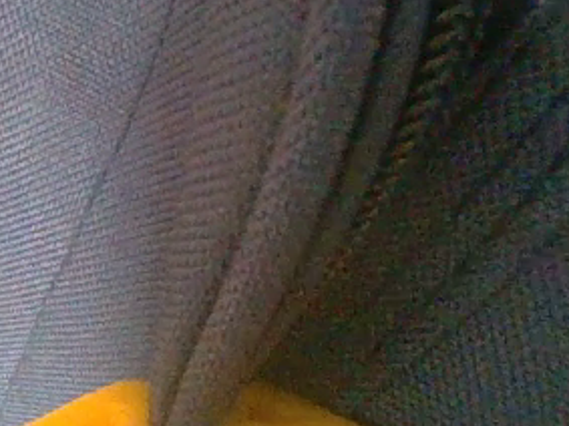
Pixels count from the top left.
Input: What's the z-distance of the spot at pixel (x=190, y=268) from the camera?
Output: 2.9in
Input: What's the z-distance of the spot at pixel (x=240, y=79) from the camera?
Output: 2.6in
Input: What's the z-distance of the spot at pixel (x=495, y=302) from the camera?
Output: 2.9in
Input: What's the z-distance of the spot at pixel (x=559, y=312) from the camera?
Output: 2.8in
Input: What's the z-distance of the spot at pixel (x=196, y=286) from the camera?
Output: 2.9in
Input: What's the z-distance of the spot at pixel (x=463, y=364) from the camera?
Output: 3.0in
